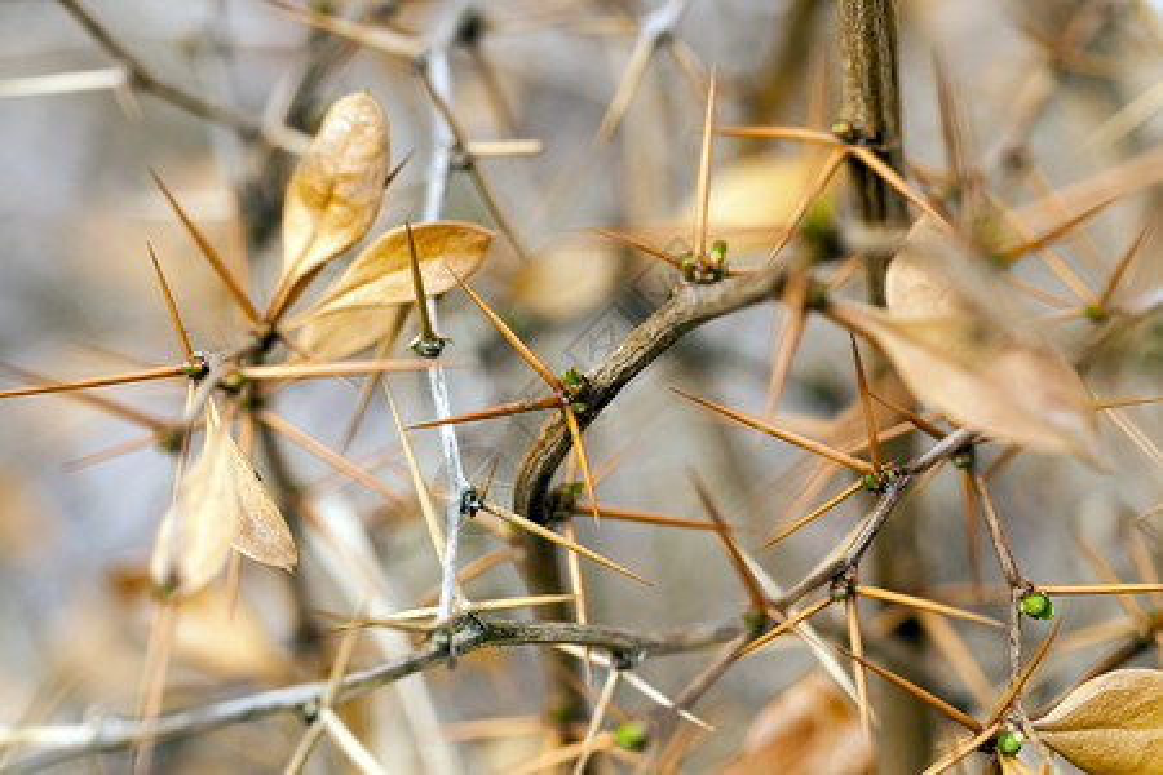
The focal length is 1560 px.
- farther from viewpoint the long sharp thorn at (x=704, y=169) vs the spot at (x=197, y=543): the long sharp thorn at (x=704, y=169)
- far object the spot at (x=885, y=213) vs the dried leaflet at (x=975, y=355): the spot at (x=885, y=213)
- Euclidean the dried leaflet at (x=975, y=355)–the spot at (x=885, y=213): 5.2 cm
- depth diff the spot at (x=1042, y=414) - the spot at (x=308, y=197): -4.3 cm
